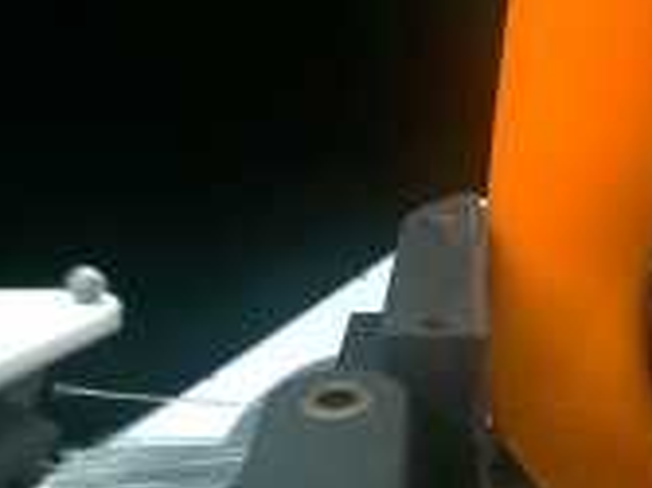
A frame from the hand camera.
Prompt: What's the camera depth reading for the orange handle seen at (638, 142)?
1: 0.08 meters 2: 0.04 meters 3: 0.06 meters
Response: 1

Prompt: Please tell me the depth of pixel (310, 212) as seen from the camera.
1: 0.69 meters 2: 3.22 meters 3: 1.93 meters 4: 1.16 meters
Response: 4

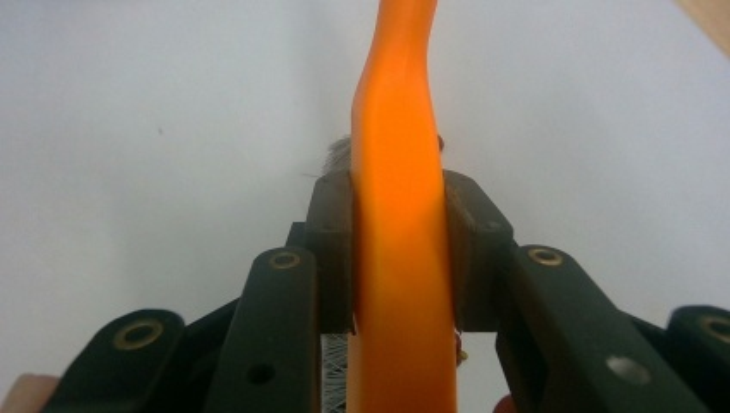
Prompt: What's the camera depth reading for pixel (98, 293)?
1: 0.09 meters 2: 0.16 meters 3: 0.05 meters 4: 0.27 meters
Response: 2

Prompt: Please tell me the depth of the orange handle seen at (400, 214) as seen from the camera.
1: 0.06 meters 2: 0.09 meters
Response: 2

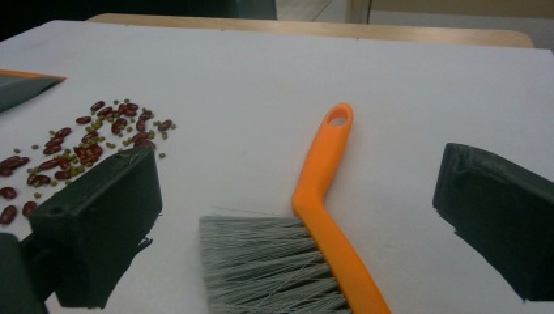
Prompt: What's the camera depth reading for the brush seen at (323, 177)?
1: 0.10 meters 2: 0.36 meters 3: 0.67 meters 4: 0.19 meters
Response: 4

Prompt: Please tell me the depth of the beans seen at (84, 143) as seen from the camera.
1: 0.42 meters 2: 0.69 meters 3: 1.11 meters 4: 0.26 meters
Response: 4

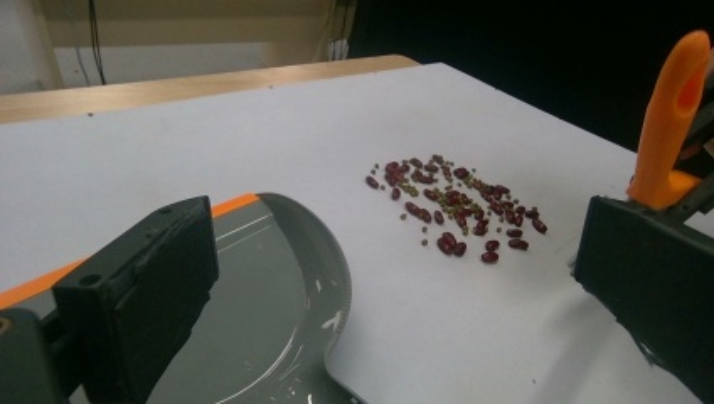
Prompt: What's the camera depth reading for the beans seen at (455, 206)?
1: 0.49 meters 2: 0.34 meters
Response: 2

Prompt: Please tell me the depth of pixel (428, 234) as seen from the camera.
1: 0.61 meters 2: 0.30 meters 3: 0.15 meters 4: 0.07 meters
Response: 2

